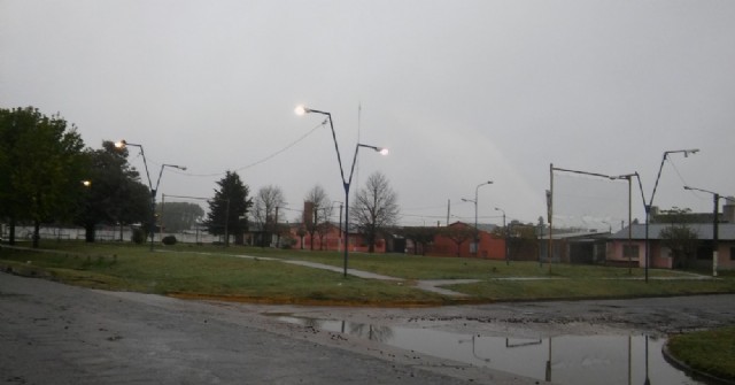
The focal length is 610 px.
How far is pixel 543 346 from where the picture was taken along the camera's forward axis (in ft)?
42.2

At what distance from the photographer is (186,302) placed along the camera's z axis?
18.5 metres

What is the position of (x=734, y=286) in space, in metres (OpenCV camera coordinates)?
(22.62, 5.81, 37.44)

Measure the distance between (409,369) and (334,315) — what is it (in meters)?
7.92

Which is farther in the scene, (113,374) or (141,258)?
(141,258)

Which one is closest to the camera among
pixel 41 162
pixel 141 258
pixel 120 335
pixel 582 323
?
pixel 120 335

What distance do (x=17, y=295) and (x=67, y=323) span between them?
639 cm

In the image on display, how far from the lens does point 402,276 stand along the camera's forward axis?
2994cm

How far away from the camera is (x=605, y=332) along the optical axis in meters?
15.6

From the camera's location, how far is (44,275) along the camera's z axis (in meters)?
26.0

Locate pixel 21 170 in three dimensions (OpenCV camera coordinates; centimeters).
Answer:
(-2627, -166, 4606)

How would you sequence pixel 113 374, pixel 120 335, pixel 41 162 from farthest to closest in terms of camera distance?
pixel 41 162 > pixel 120 335 > pixel 113 374

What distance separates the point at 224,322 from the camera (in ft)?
45.9

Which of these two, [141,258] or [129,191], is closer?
[141,258]

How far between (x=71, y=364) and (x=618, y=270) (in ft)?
155

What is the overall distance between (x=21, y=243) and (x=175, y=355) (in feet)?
200

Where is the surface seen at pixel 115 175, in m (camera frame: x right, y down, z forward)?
(-29.24, -2.00, 70.44)

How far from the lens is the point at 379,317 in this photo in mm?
17016

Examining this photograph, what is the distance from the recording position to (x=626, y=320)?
62.0ft

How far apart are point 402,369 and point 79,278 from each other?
19.4m

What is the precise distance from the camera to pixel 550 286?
94.0ft

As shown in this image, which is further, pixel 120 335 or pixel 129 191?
pixel 129 191

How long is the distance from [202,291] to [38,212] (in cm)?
3147
